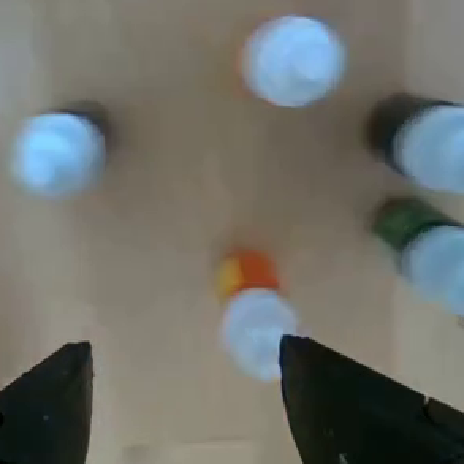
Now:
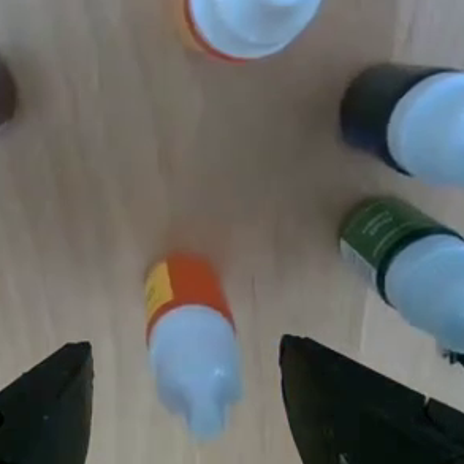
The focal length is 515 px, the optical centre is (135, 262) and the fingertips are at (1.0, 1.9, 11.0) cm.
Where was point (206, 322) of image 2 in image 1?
[264, 301]
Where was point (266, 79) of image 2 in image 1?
[305, 114]
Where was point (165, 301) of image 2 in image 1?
[232, 285]
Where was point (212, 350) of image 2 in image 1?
[270, 323]
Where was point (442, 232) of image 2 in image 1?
[447, 224]
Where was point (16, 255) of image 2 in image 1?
[115, 256]
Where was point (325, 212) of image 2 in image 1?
[359, 211]
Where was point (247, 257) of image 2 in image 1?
[298, 248]
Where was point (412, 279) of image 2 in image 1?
[424, 260]
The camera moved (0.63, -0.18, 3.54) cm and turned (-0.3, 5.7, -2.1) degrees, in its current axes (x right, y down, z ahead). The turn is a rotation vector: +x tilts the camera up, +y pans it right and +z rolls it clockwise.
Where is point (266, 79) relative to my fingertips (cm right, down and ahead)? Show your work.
Same point in image 1: (305, 114)
Lens distortion: small
With the camera's turn undone = (305, 114) rotated by (0.3, -5.7, 2.1) degrees = (255, 120)
Shift in y = 120 − 79 = 41 px
Pixels from centre = 120 − 262 = -142 px
Depth = (focal length × move down − pixels from centre × move ahead) / shift = (515 × (-0.18) − (-142) × 3.54) / 41 = (-92.7 − (-502.68)) / 41 = 409.98 / 41 = 10.0 cm
Right of the camera = (x − centre x) × depth / focal length = (266 − 135) × 10.0 / 515 = 2.5 cm
Down from the camera = (y − centre y) × depth / focal length = (79 − 262) × 10.0 / 515 = -3.6 cm
From the fingertips = (right, down, depth) − fingertips = (2.5, -3.6, 10.0) − (1.0, 1.9, 11.0) = (1.5, -5.5, -1.0) cm
Would the fingertips close on that exact spot? no
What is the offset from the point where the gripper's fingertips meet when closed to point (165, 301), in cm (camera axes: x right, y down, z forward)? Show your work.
Same point in image 1: (232, 285)
Lens distortion: small
With the camera's turn undone = (232, 285) rotated by (0.3, -5.7, 2.1) degrees = (179, 285)
Shift in y = 285 − 301 = -16 px
Pixels from centre = 285 − 262 = 23 px
Depth = (focal length × move down − pixels from centre × move ahead) / shift = (515 × (-0.18) − 23 × 3.54) / (-16) = (-92.7 − 81.42) / (-16) = -174.12 / (-16) = 10.9 cm
Right of the camera = (x − centre x) × depth / focal length = (165 − 135) × 10.9 / 515 = 0.6 cm
Down from the camera = (y − centre y) × depth / focal length = (301 − 262) × 10.9 / 515 = 0.8 cm
From the fingertips = (right, down, depth) − fingertips = (0.6, 0.8, 10.9) − (1.0, 1.9, 11.0) = (-0.4, -1.1, -0.1) cm
Would the fingertips close on that exact spot? maybe
